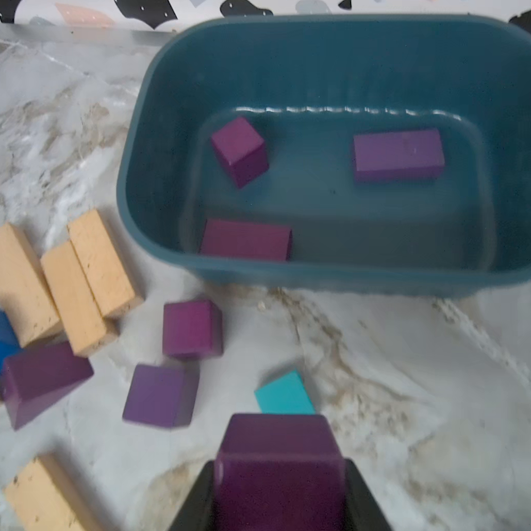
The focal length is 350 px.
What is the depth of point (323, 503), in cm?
7.9
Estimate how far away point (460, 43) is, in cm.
22.2
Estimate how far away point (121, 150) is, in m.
0.29
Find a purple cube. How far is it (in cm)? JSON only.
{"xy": [236, 142], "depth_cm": 23.9}
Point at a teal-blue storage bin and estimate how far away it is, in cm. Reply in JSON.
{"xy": [322, 79], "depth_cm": 25.4}
